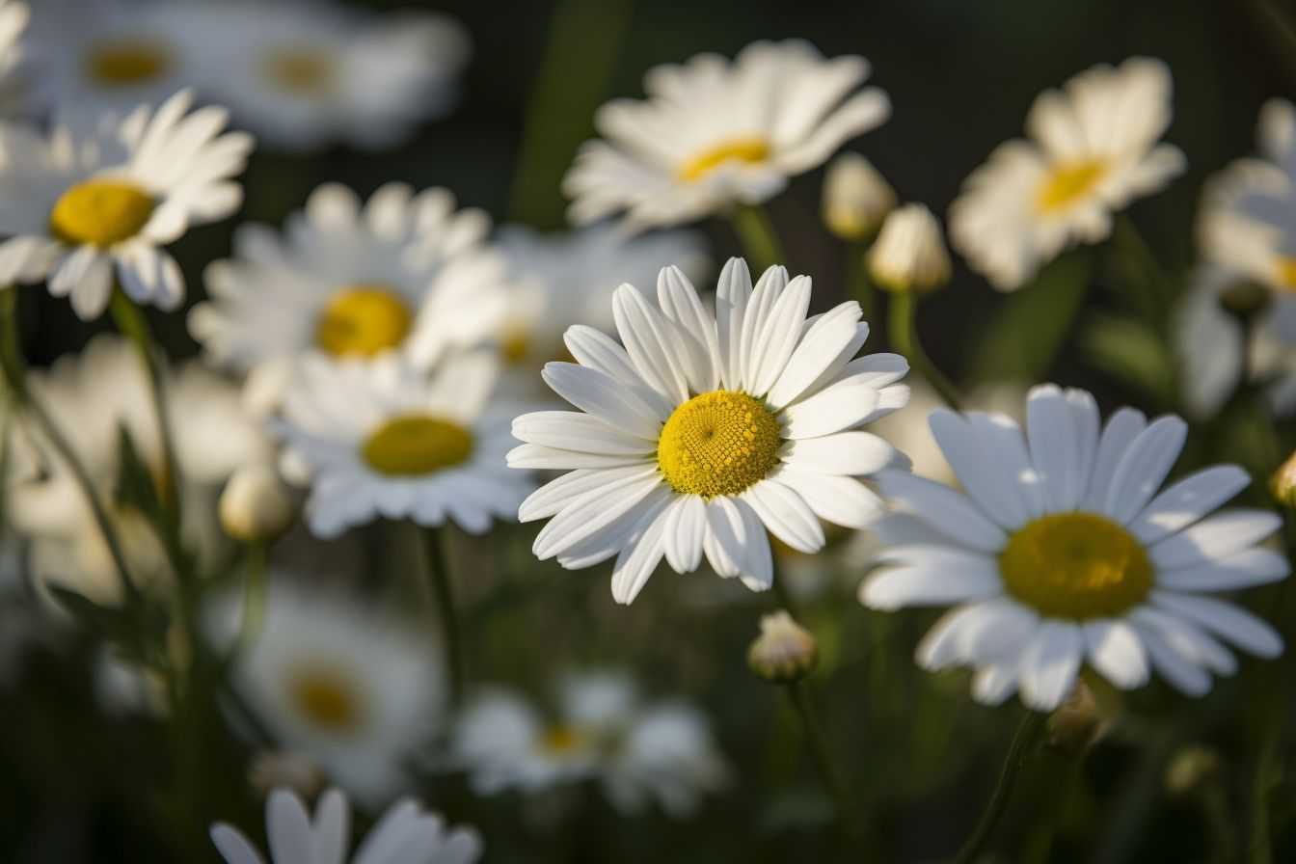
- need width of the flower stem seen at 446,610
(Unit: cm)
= 0.2
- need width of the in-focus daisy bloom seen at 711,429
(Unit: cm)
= 4.6
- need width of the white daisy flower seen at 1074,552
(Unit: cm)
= 4.3
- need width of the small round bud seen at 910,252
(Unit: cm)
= 1.0
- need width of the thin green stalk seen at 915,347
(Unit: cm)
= 0.3
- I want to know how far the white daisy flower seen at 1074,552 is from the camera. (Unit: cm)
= 19.4
